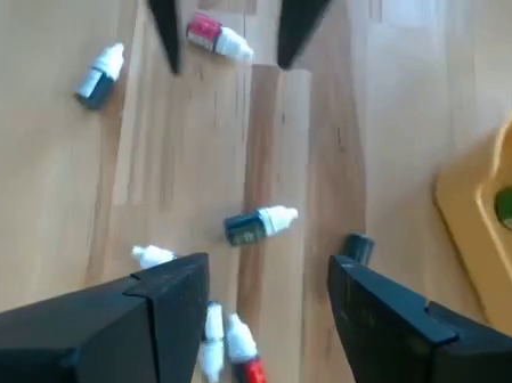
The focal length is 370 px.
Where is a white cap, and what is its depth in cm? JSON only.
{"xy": [108, 63], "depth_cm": 24.5}
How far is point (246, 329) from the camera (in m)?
0.235
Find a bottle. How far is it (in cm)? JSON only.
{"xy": [248, 227], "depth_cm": 23.5}
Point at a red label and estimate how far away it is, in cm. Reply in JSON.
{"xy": [204, 27], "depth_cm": 25.5}
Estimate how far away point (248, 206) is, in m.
0.254
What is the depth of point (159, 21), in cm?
14.6
